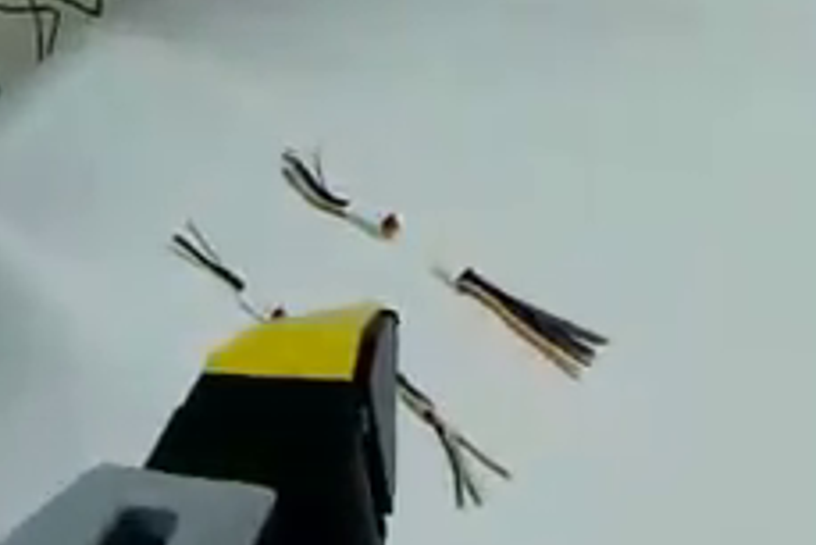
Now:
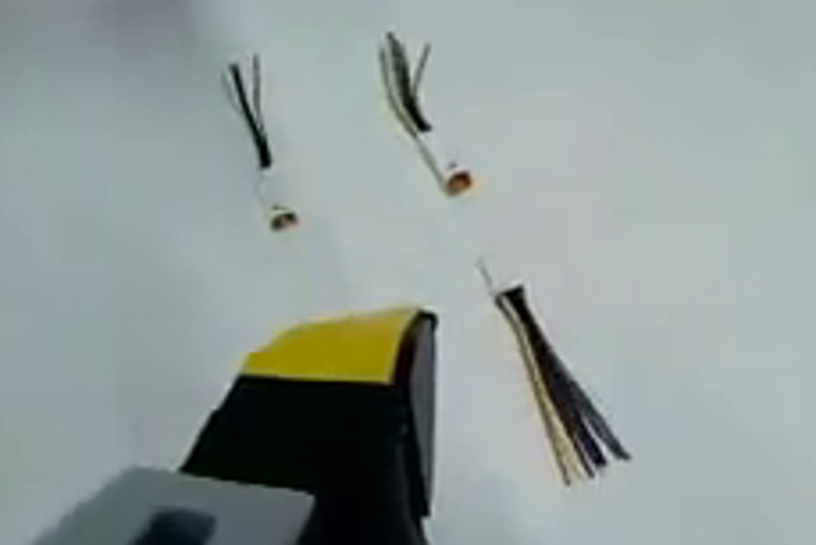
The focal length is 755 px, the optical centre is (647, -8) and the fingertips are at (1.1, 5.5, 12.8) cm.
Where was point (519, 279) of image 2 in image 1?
[466, 263]
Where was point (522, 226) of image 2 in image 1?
[457, 233]
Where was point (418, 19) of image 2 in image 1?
[302, 132]
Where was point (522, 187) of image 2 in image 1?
[438, 209]
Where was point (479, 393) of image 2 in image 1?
[459, 370]
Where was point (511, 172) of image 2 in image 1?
[431, 207]
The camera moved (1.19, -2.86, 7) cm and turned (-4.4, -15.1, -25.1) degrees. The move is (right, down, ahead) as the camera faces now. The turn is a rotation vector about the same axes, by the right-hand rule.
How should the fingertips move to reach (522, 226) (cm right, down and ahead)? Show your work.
Same point in image 1: (457, 233)
Lens distortion: large, but it mostly cancels out here
With the camera's turn undone = (457, 233) rotated by (4.4, 15.1, 25.1) degrees = (589, 108)
Shift in y = 108 − 226 = -118 px
Pixels from centre = 108 − (-8) = 116 px
Depth = (focal length × move down − pixels from centre × move ahead) ÷ shift = (755 × (-2.86) − 116 × 7) ÷ (-118) = (-2159.3 − 812) ÷ (-118) = -2971.3 ÷ (-118) = 25.2 cm
Right of the camera ≈ -4.4 cm
Down from the camera ≈ 8.2 cm
From the fingertips = (right, down, depth) − fingertips = (-4.4, 8.2, 25.2) − (1.1, 5.5, 12.8) = (-5.5, 2.7, 12.4) cm
Would closing now pinch that exact spot? no
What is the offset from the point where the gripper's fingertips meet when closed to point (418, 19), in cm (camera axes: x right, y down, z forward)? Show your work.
Same point in image 1: (302, 132)
Lens distortion: too large to triangulate
Depth ≈ 34.5 cm
Right of the camera ≈ -10.8 cm
Down from the camera ≈ 1.3 cm
From the fingertips = (right, down, depth) − fingertips = (-10.8, 1.3, 34.5) − (1.1, 5.5, 12.8) = (-11.9, -4.2, 21.7) cm
Would closing now pinch that exact spot? no
